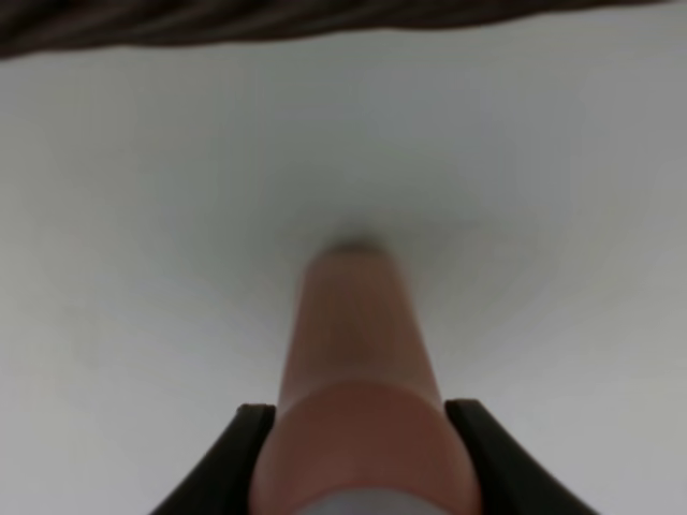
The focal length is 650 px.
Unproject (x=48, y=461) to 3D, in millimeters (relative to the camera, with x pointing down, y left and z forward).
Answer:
(52, 73, 165)

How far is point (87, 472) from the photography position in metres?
0.17

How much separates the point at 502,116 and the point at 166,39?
0.08 m

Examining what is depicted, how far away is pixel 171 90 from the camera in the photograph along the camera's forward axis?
0.477ft

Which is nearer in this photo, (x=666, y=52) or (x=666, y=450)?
(x=666, y=52)

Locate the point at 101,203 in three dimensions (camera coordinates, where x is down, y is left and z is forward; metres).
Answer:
(-0.012, 0.055, 0.151)

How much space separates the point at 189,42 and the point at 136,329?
0.223 ft

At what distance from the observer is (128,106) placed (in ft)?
0.48

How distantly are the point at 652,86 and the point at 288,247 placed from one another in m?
0.09

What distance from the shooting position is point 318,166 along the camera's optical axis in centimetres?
15.0

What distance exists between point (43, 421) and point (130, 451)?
0.02 meters

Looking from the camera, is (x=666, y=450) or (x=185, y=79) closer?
(x=185, y=79)

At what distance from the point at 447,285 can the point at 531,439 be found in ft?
0.15

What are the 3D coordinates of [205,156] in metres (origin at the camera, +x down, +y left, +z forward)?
(-0.022, 0.031, 0.149)

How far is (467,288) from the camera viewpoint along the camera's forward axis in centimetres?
15.8

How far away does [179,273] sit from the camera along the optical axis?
0.508ft

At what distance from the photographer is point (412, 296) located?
158mm

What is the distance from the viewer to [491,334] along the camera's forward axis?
161 millimetres

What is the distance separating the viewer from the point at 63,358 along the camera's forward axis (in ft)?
0.52

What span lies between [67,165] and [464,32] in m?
0.09
